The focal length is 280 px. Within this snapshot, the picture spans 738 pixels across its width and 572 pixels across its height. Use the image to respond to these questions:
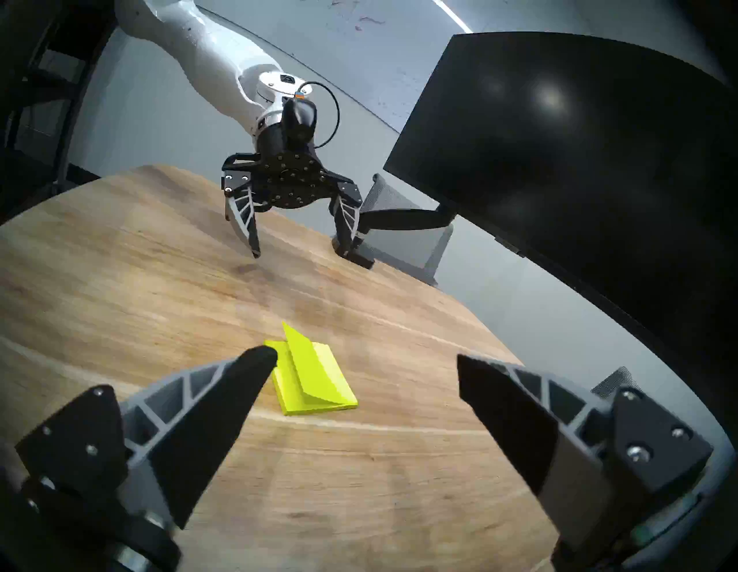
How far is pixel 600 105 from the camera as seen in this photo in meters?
0.309

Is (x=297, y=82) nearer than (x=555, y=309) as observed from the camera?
Yes

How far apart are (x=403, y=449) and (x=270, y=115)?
39.5 centimetres

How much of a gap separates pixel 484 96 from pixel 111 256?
605 mm

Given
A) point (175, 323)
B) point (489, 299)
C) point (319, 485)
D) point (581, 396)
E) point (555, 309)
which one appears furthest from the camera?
point (489, 299)

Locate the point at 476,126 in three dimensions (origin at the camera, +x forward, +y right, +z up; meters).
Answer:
(0.479, 0.202, 0.278)

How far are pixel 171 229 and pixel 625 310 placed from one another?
0.551m

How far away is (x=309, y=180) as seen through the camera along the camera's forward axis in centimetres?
31.4

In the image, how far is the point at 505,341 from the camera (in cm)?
272.9

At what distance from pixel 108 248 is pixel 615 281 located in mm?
548

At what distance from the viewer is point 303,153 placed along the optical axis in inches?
11.35

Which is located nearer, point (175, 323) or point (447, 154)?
point (175, 323)

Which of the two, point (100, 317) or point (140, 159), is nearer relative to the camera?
point (100, 317)

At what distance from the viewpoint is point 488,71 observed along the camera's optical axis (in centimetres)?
46.9

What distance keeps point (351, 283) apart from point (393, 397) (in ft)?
0.823

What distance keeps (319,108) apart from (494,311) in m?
2.510

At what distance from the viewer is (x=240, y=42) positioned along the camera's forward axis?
33.2 centimetres

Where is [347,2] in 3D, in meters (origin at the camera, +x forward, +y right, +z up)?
(1.305, -0.097, 1.548)

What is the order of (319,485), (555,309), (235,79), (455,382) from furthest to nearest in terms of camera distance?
(555,309), (455,382), (235,79), (319,485)

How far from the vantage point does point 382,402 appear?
0.947ft

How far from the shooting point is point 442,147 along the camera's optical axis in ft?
1.758

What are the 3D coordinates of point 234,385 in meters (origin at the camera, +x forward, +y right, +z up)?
(0.080, -0.039, -0.032)

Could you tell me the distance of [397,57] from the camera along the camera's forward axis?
1546 mm
